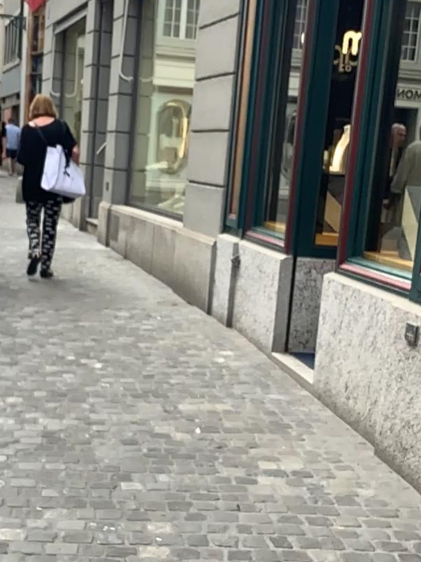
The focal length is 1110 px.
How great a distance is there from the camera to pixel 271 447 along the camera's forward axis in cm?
466

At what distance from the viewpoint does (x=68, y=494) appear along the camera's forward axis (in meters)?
3.91

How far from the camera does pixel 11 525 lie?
356 centimetres

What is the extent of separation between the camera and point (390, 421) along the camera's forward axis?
184 inches
